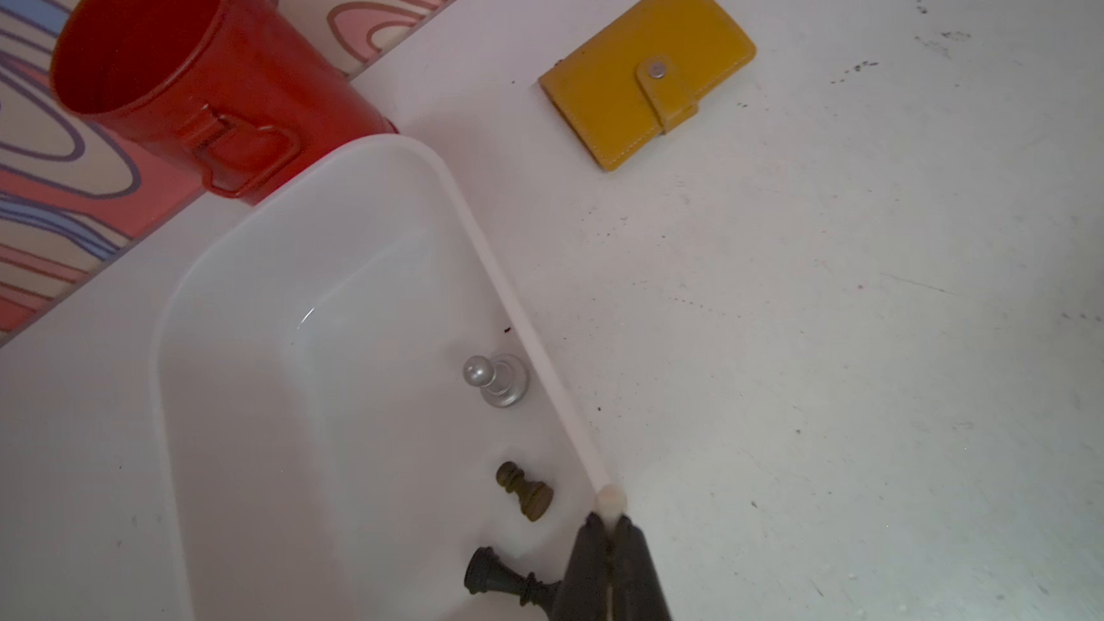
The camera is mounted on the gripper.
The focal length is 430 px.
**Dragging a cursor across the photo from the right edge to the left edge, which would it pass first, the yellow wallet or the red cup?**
the yellow wallet

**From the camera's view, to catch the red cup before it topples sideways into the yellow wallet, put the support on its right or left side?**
right

